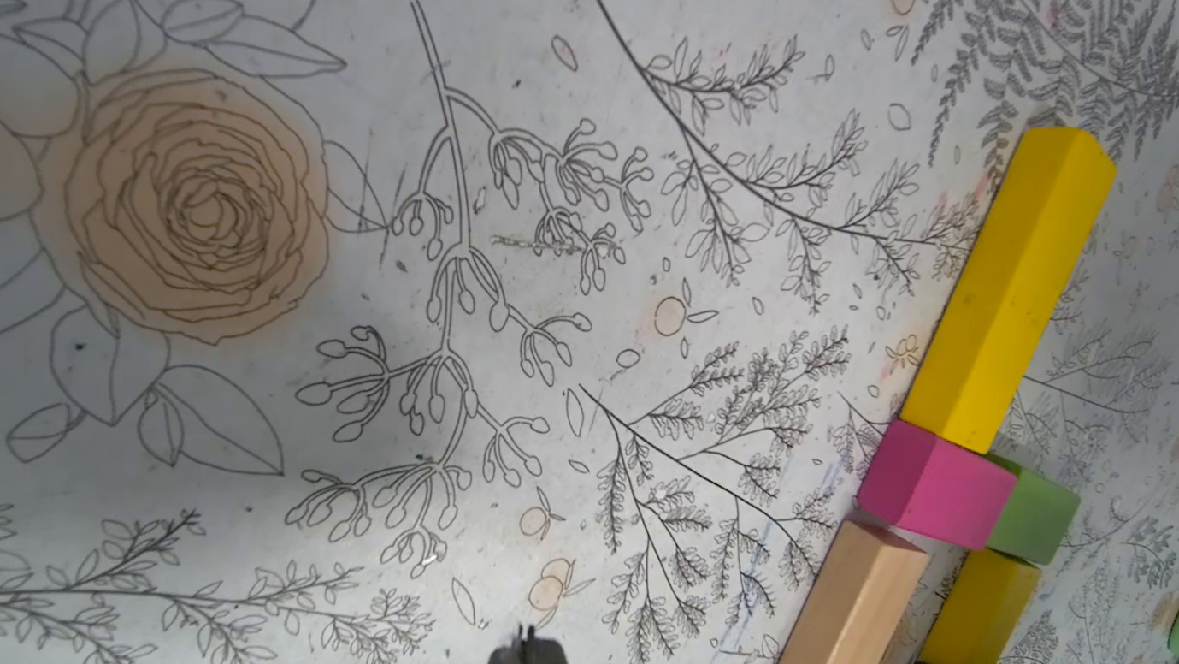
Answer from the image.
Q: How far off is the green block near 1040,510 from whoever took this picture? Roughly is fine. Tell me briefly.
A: It's roughly 23 cm from the lens.
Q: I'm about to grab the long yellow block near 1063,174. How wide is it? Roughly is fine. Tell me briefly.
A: I'd put it at 3 cm.
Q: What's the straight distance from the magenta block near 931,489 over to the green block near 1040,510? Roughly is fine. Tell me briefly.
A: Just about 9 cm.
